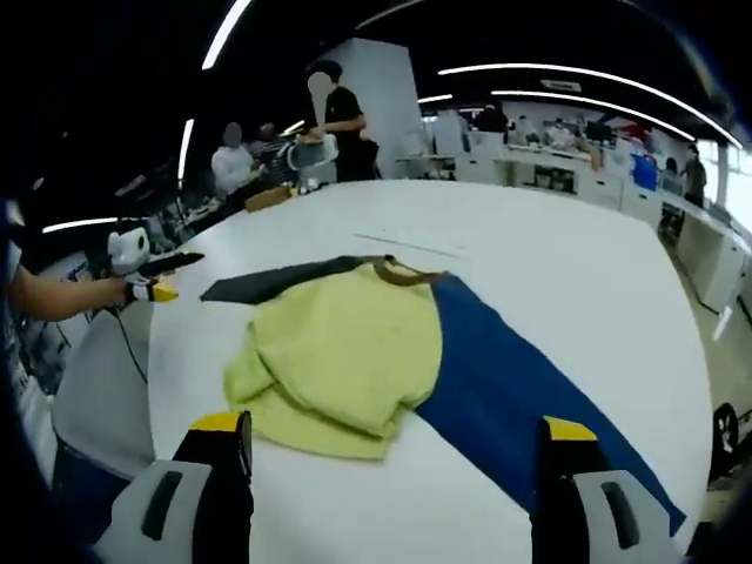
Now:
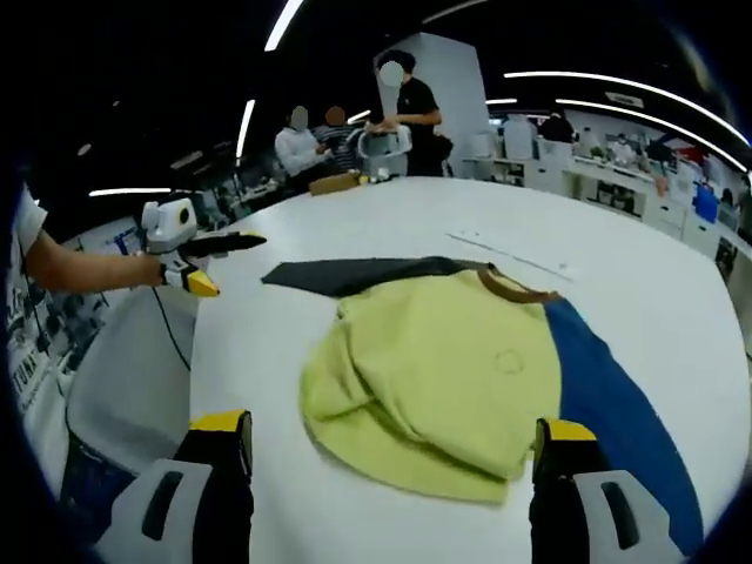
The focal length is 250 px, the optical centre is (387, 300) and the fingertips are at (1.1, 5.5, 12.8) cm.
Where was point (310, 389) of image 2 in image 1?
[233, 379]
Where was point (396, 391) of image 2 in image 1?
[290, 370]
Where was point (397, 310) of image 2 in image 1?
[301, 307]
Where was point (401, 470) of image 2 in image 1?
[297, 434]
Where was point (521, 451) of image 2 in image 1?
[392, 410]
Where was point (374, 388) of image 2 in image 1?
[272, 370]
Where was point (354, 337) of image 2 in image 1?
[258, 332]
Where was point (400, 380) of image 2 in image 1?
[294, 361]
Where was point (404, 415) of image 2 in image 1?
[295, 389]
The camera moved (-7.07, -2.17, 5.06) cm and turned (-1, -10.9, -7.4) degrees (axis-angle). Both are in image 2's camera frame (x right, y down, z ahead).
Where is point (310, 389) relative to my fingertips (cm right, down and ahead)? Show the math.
In image 1: (233, 379)
Lens distortion: too large to triangulate
Depth ≈ 23.2 cm
Right of the camera ≈ -7.7 cm
Down from the camera ≈ 9.0 cm
Offset = (right, down, depth) - fingertips = (-7.7, 9.0, 23.2) - (1.1, 5.5, 12.8) = (-8.8, 3.5, 10.4) cm
Is that point where the fingertips would close? no
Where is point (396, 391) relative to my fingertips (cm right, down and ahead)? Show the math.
In image 1: (290, 370)
Lens distortion: too large to triangulate
Depth ≈ 20.3 cm
Right of the camera ≈ 0.8 cm
Down from the camera ≈ 7.8 cm
Offset = (right, down, depth) - fingertips = (0.8, 7.8, 20.3) - (1.1, 5.5, 12.8) = (-0.3, 2.3, 7.5) cm
Is that point where the fingertips would close? no
